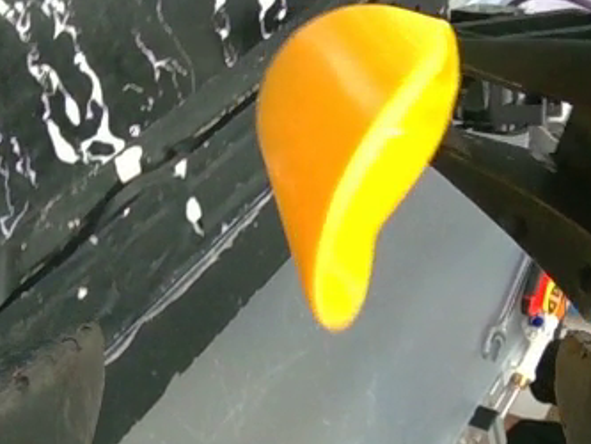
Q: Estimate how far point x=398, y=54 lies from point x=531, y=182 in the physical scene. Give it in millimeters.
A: 79 millimeters
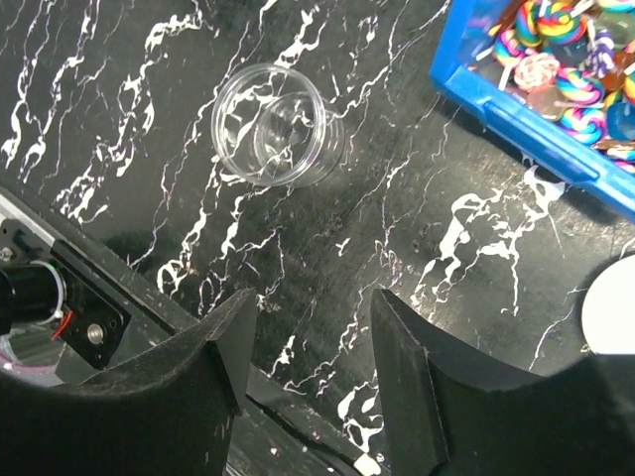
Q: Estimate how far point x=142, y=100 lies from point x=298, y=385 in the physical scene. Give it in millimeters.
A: 300 millimeters
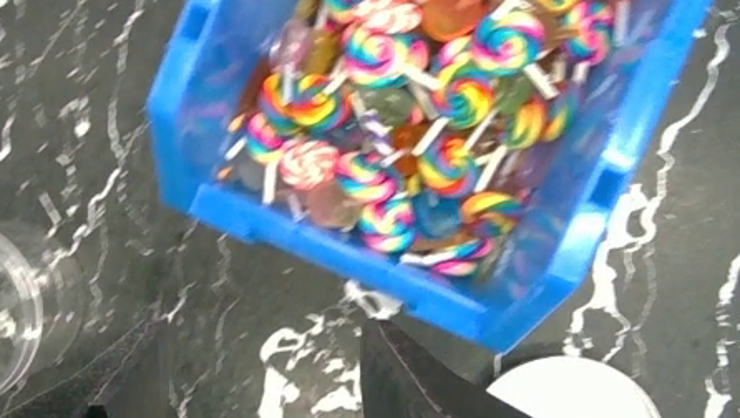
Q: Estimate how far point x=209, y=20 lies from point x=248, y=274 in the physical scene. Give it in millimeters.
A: 147 millimeters
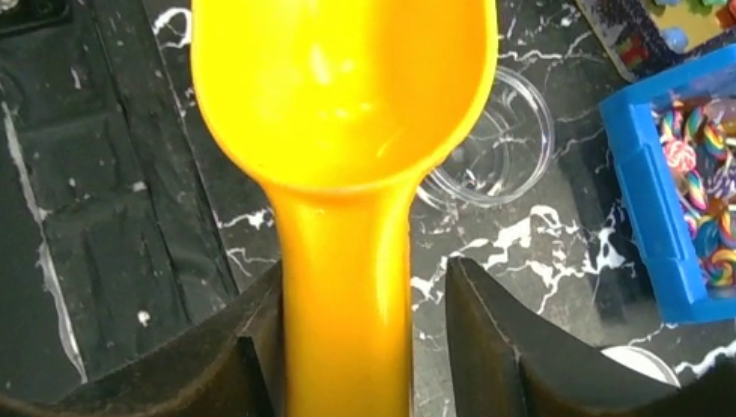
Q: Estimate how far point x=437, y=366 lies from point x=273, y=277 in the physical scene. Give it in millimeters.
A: 300 millimeters
